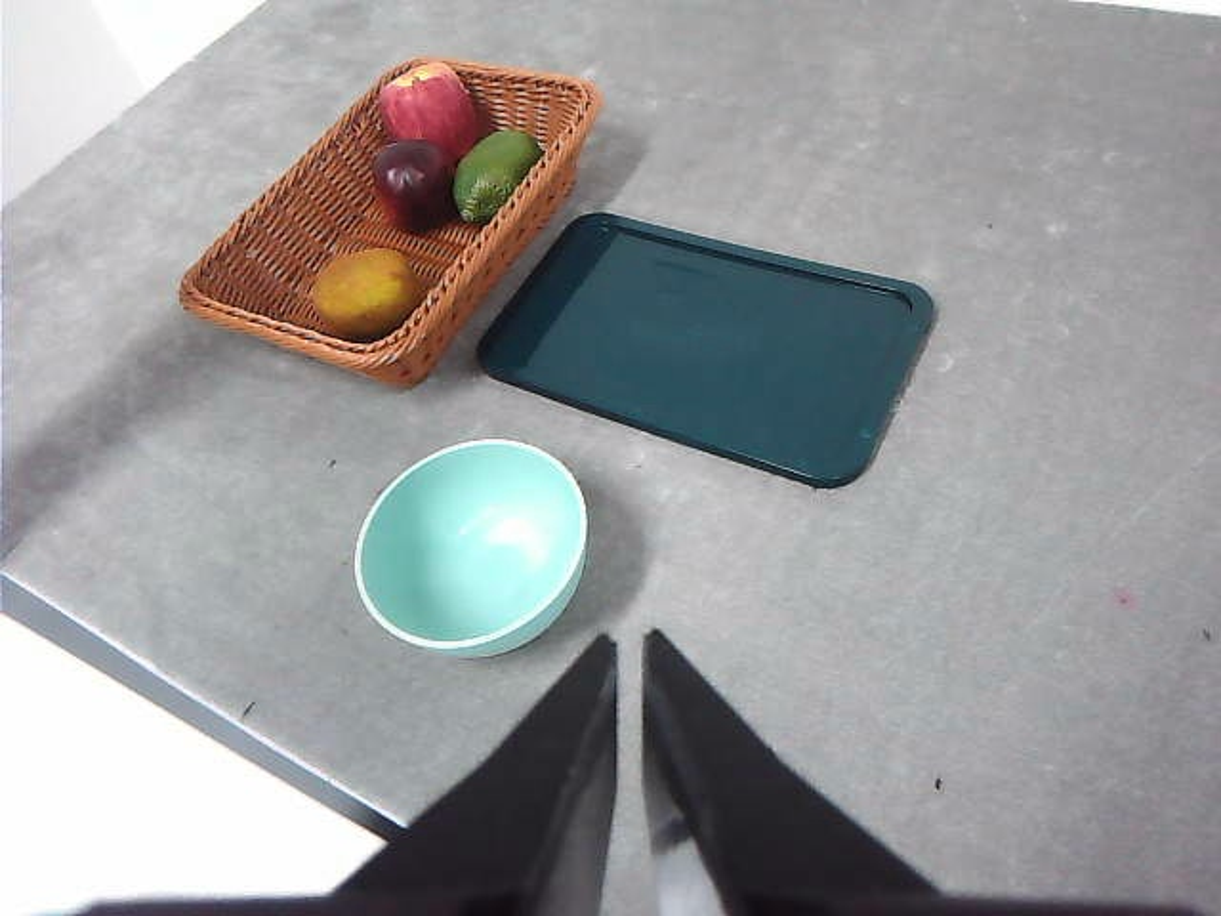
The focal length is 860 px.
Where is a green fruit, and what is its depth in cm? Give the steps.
Pixel: (498, 172)
Edges: (458, 213), (522, 132)
Apparent size = √((522 − 458)² + (213 − 132)²) = 103 px
Real size ≈ 7.5 cm
Distance = focal length × real size ÷ apparent size = 860 × 7.5 ÷ 103 = 62.6 cm
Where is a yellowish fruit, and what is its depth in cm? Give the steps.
Pixel: (365, 291)
Edges: (313, 308), (420, 281)
Apparent size = √((420 − 313)² + (308 − 281)²) = 110 px
Real size ≈ 7.2 cm
Distance = focal length × real size ÷ apparent size = 860 × 7.2 ÷ 110 = 56.3 cm
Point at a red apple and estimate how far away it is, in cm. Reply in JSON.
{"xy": [434, 100], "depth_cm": 63.5}
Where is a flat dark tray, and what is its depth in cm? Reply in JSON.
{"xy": [706, 344], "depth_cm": 55.6}
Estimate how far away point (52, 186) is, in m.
0.785
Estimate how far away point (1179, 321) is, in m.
0.513
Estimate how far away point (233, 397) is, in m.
0.596
